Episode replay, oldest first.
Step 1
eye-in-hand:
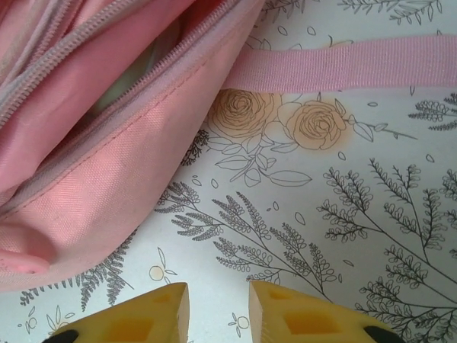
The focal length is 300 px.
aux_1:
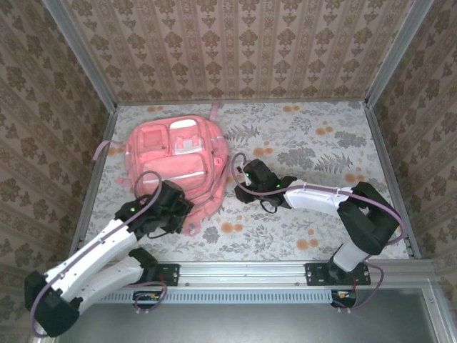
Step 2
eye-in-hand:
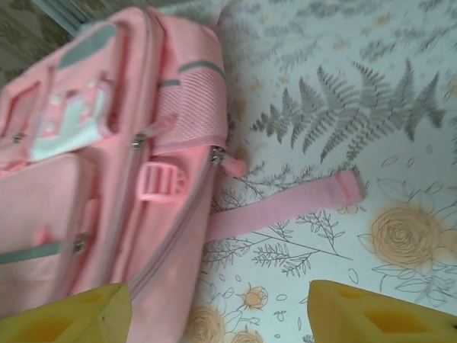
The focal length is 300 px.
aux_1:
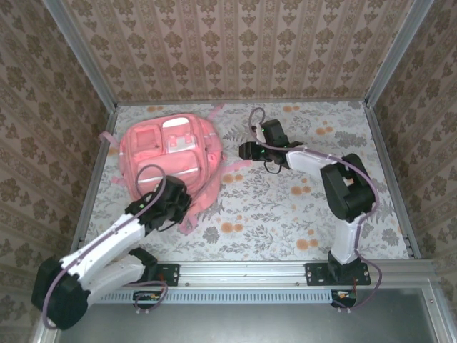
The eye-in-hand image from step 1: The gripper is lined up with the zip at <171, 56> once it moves 1.8 centimeters left and 6.7 centimeters up.
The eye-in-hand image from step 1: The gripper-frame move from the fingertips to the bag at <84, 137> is 5.5 centimeters left, 3.7 centimeters up and 4.9 centimeters forward.
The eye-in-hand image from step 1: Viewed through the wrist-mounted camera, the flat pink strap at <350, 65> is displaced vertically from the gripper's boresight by 6.2 centimeters up.
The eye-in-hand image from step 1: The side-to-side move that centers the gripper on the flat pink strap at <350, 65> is 6.9 centimeters right.
